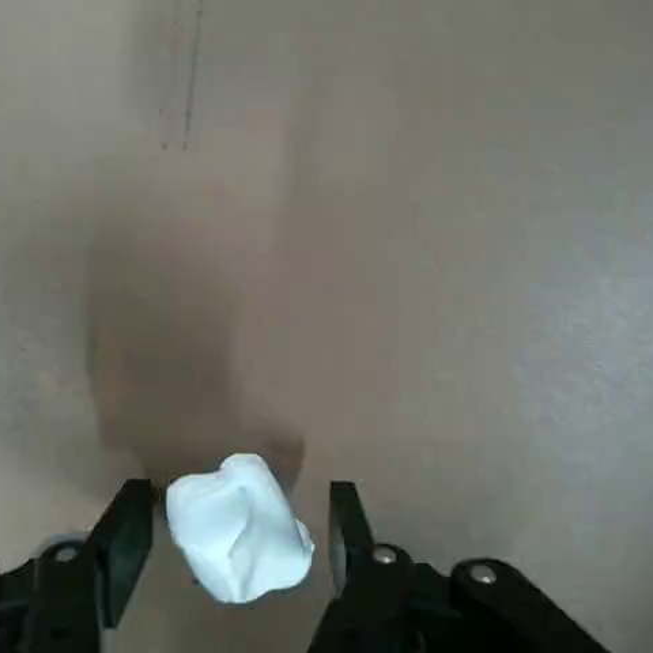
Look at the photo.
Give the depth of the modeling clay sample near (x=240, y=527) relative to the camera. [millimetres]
138 mm
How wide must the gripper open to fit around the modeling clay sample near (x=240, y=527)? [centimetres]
3.1 cm
